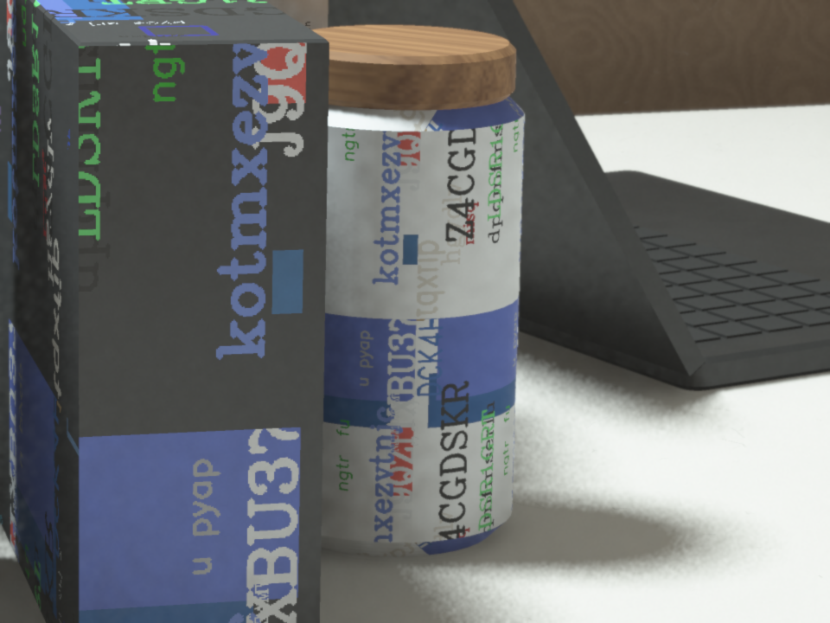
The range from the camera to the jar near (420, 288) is 88.1 centimetres.
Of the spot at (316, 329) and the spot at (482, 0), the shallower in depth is the spot at (316, 329).
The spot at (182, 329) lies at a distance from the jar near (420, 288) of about 12.6 centimetres.
